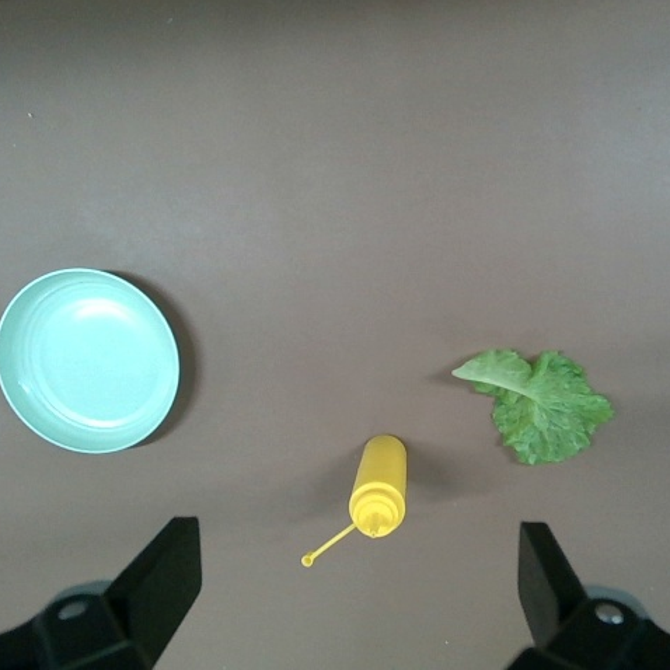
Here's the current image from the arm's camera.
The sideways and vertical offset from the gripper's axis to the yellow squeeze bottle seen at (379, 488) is 4 mm left and 101 mm down.
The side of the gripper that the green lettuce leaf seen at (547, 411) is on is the right.
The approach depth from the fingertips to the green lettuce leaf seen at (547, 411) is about 391 mm.
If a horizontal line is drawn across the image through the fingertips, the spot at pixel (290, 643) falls below it.
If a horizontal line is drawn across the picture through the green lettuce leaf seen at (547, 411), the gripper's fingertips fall below it.
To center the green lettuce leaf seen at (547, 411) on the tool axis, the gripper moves 167 mm right and 64 mm down.
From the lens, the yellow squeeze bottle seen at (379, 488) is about 454 mm away.
